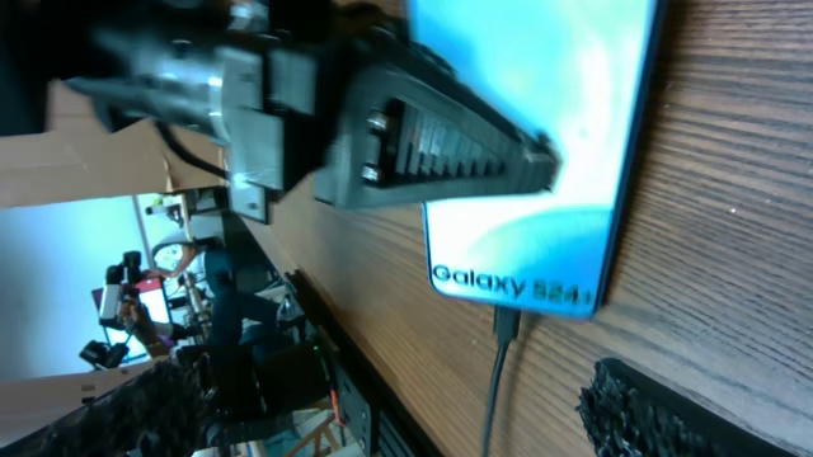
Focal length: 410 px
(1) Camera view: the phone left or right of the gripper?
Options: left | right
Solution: right
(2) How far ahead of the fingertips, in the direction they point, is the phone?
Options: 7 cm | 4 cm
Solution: 7 cm
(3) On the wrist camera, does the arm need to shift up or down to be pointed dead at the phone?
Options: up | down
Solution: up
